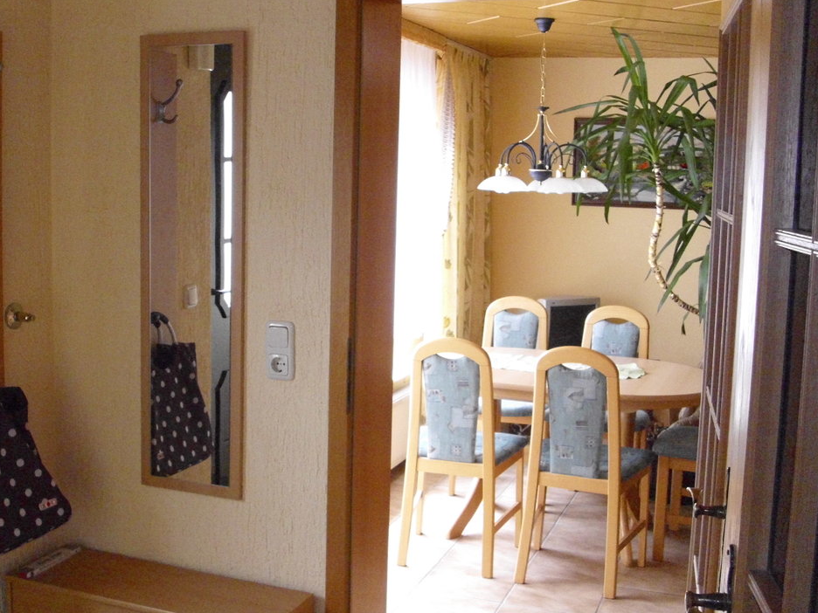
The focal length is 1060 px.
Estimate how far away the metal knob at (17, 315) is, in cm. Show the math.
Opposite edges: (3, 315), (35, 315)
Real size ≈ 8.3 cm
Size in the image = 35 − 3 = 32 px
Distance from the camera = focal length × real size ÷ size in the image = 1060 × 8.3 ÷ 32 = 274.9 cm
